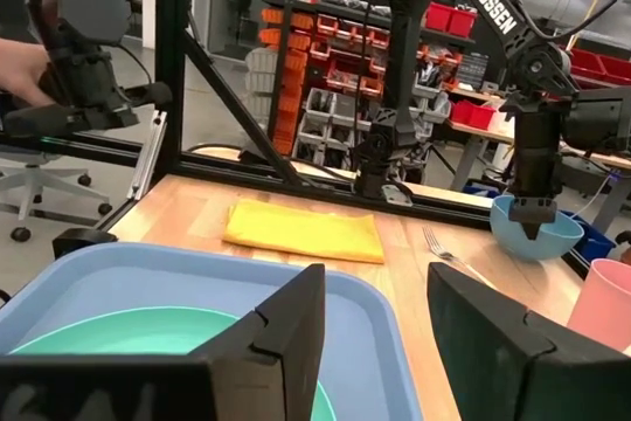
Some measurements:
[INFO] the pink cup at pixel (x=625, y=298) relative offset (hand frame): right 29.2 cm, down 16.7 cm, forward 24.1 cm
